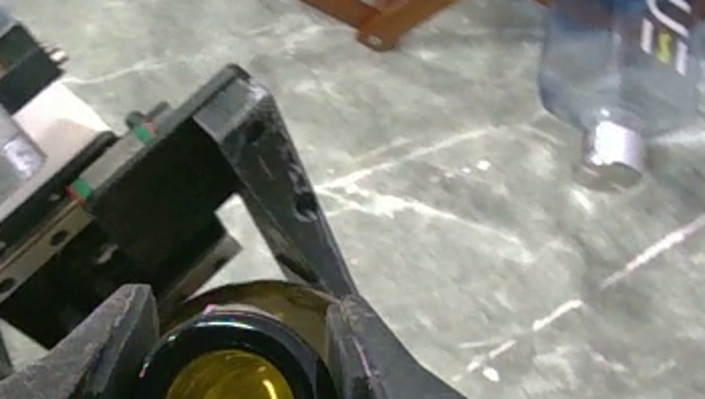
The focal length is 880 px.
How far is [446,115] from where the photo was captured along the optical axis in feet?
1.849

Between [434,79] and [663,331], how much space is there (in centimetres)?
21.1

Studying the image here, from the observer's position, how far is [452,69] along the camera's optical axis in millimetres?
578

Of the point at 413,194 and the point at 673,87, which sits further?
the point at 413,194

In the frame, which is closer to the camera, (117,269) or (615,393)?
(117,269)

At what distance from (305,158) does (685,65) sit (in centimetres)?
23.6

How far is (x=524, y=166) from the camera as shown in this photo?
1.760 ft

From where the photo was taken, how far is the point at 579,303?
49.3 cm

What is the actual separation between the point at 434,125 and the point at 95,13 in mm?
296

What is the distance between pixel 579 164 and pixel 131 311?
0.438 metres

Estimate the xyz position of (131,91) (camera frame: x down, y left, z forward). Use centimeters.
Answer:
(-7.9, 16.3, 63.3)

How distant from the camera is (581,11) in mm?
466

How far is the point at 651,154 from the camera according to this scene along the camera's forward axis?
0.522m

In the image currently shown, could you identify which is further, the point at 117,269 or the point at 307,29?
the point at 307,29

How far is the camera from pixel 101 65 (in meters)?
0.650

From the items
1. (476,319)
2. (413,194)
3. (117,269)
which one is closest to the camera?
(117,269)

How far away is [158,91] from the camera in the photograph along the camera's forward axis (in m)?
0.627

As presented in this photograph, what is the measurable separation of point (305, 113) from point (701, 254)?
10.16 inches

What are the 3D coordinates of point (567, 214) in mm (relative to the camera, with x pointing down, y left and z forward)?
(9, -123, 517)

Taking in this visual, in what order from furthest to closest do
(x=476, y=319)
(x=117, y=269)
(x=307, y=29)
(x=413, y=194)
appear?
(x=307, y=29)
(x=413, y=194)
(x=476, y=319)
(x=117, y=269)

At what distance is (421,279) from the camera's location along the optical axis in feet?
1.705

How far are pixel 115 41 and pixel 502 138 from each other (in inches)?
12.04

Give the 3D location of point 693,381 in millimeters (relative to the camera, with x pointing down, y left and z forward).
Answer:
(93, -174, 463)
